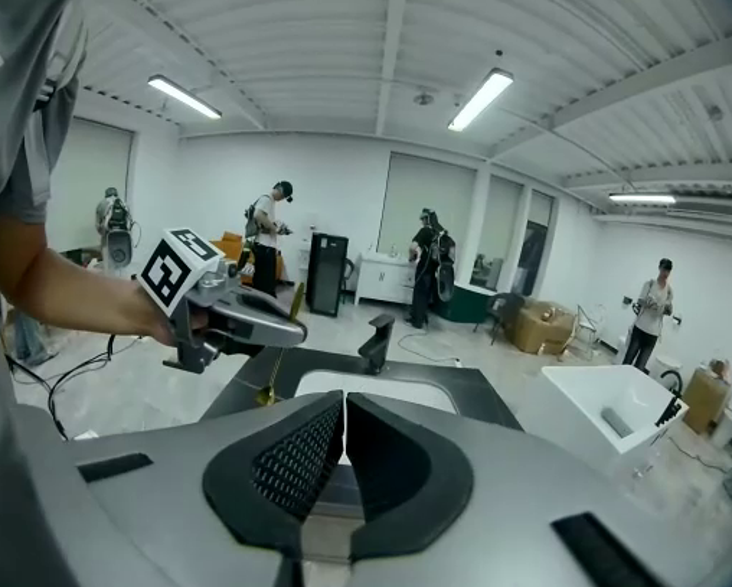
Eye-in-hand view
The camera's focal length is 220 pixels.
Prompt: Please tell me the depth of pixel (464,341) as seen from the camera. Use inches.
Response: 109.1in

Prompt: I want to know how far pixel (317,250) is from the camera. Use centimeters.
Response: 258.0cm

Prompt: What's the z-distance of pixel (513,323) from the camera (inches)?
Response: 114.6in

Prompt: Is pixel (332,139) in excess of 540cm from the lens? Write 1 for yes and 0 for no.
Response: 0

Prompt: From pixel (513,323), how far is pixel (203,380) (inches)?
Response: 145.9in

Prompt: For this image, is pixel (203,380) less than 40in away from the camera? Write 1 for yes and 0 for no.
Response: 0

